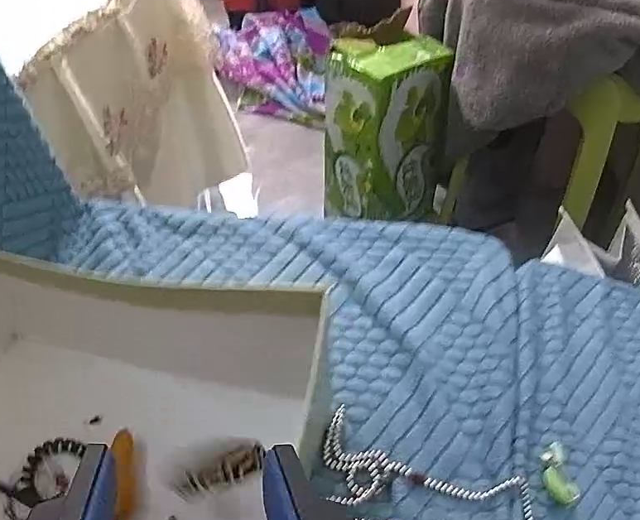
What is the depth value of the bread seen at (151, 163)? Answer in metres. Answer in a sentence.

This photo doesn't show any bread.

